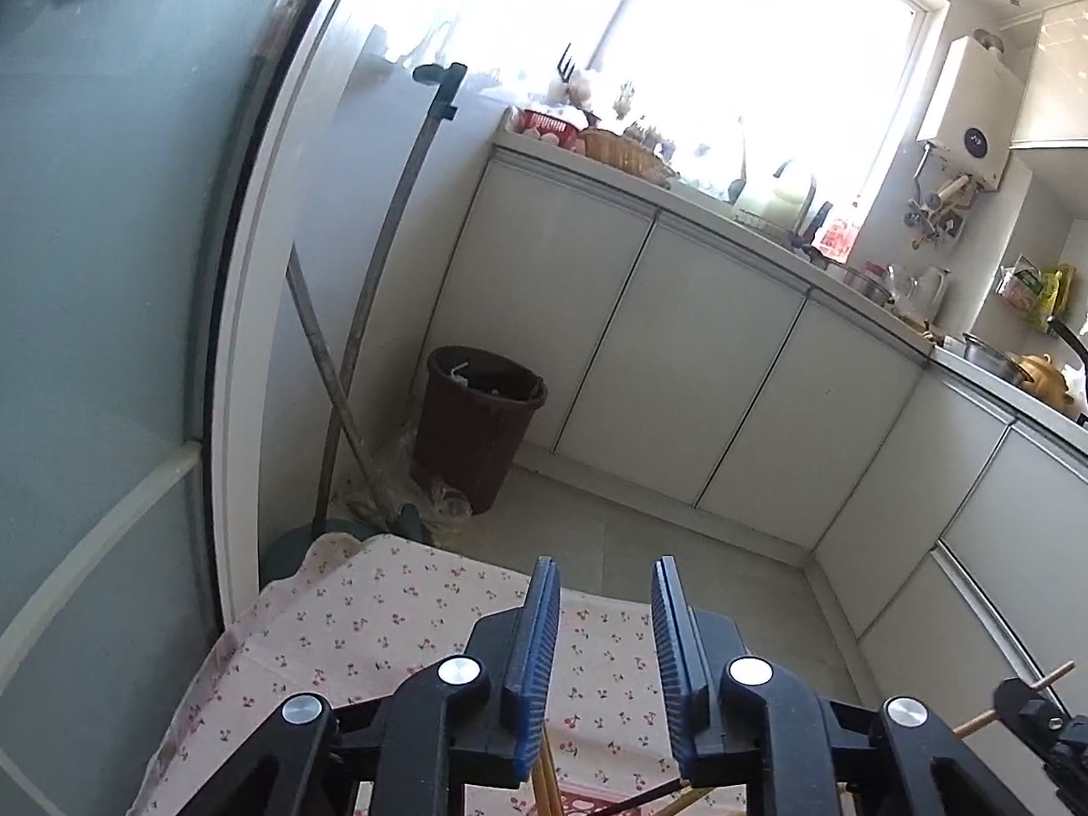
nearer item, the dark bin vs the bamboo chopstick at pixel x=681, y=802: the bamboo chopstick
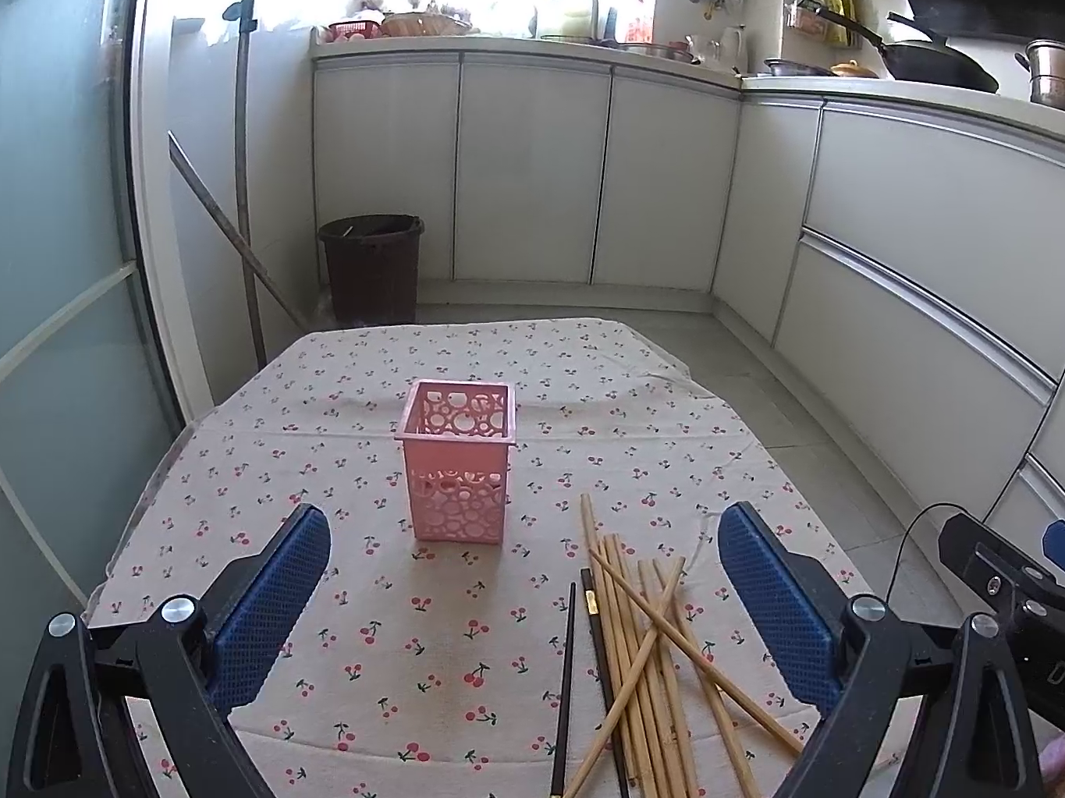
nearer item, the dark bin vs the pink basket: the pink basket
